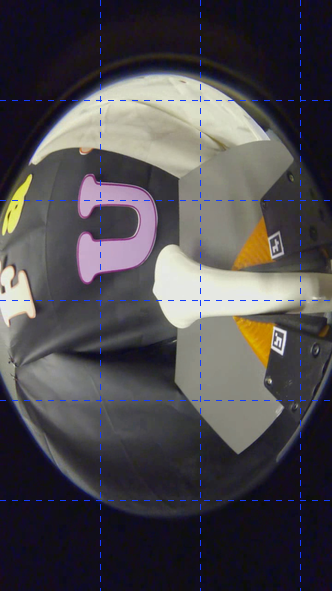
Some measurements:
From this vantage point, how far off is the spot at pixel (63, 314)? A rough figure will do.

16 inches.

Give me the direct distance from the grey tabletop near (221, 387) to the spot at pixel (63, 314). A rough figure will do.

23 inches.

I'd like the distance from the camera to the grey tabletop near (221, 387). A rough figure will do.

9 inches.

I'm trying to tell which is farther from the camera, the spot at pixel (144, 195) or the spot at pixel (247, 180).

The spot at pixel (144, 195).

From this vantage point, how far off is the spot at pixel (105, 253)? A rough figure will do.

18 inches.

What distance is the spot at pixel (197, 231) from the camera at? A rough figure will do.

10 inches.

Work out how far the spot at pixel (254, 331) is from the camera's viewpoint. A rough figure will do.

4 inches.

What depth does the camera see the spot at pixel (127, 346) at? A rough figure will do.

22 inches.

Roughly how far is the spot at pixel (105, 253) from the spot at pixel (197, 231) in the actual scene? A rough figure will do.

15 inches.

